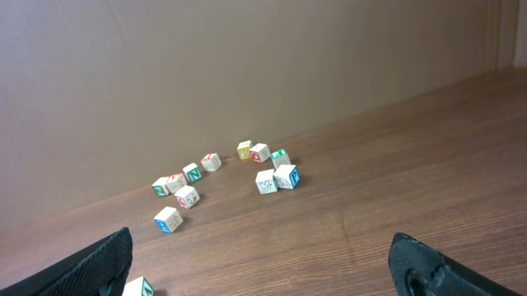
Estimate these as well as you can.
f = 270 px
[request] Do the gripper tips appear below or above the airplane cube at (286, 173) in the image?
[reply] below
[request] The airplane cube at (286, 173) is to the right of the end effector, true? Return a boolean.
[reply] true
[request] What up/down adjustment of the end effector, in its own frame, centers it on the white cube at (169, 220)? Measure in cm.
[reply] down by 22.5
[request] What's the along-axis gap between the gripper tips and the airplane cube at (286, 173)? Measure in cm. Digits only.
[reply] 30.8
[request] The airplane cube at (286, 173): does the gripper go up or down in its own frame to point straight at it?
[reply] down
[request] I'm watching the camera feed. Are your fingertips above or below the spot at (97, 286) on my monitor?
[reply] above
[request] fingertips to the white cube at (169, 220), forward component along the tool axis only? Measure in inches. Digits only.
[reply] 11.0
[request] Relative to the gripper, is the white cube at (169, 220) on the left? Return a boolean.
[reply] true
